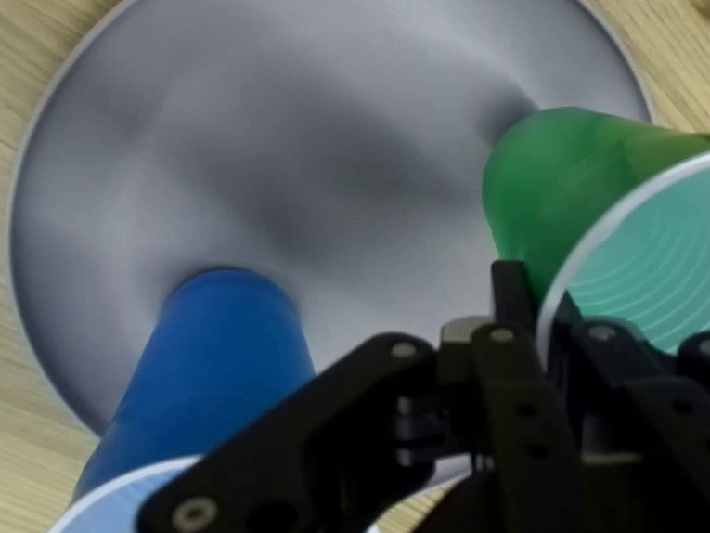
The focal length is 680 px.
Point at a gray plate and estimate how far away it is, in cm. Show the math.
Position in the image: (281, 104)
Endpoints: (10, 228), (627, 57)
Apparent size = sqrt((627 - 10)^2 + (228 - 57)^2) = 640 px
True size ≈ 23.7 cm
Depth = focal length * true size / apparent size = 680 * 23.7 / 640 = 25.2 cm
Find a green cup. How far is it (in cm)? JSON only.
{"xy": [698, 232], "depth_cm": 21.1}
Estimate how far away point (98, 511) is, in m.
0.168
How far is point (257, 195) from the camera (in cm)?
26.5
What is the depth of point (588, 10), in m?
0.250
